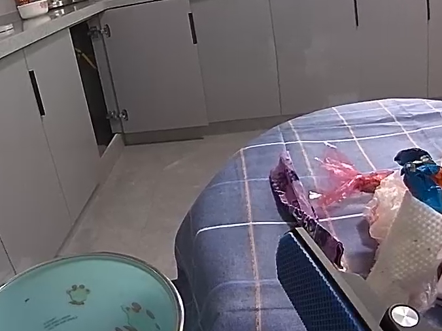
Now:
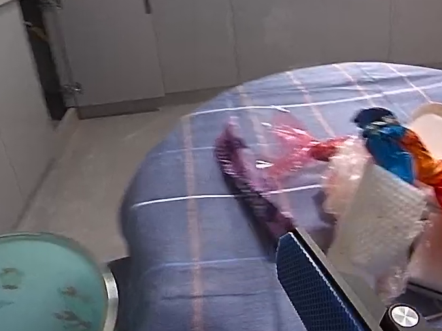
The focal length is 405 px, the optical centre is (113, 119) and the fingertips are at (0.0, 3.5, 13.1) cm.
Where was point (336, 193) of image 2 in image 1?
[378, 221]
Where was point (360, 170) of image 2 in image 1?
[399, 201]
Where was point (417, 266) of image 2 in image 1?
out of view
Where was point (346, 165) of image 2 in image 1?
[388, 197]
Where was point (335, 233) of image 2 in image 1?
[377, 255]
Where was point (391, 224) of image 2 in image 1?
[425, 247]
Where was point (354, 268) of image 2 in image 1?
[392, 285]
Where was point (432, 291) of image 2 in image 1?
out of view
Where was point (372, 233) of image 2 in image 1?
[408, 254]
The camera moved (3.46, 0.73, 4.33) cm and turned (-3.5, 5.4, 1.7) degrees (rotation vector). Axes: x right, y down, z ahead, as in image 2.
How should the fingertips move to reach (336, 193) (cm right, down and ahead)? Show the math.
Same point in image 1: (378, 221)
Lens distortion: too large to triangulate
Depth by eye: about 25.0 cm
Right of the camera: about 15.7 cm
Down from the camera: about 5.2 cm
From the fingertips = (right, down, depth) - fingertips = (15.7, 5.2, 25.0) - (0.0, 3.5, 13.1) = (15.7, 1.7, 11.9) cm
Would the fingertips close on that exact spot? no
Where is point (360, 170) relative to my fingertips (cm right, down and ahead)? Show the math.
Same point in image 1: (399, 201)
Lens distortion: too large to triangulate
Depth by eye: about 23.4 cm
Right of the camera: about 16.7 cm
Down from the camera: about 3.4 cm
From the fingertips = (right, down, depth) - fingertips = (16.7, 3.4, 23.4) - (0.0, 3.5, 13.1) = (16.7, -0.1, 10.3) cm
Would the fingertips close on that exact spot? no
